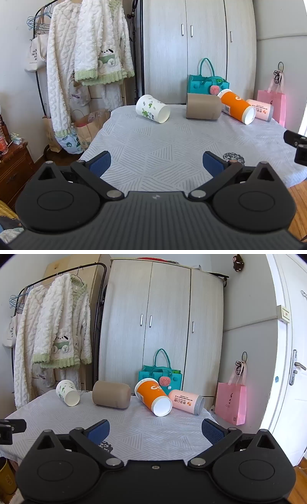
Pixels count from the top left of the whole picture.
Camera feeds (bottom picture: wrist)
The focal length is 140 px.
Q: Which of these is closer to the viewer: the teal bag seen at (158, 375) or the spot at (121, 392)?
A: The spot at (121, 392)
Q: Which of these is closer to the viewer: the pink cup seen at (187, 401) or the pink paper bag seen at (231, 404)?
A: The pink cup
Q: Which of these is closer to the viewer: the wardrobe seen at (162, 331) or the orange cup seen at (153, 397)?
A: The orange cup
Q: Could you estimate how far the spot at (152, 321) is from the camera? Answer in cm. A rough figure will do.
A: 105 cm
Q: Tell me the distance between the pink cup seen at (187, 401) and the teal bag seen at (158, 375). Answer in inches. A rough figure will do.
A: 22 in
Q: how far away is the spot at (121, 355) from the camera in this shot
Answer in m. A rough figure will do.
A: 1.08 m
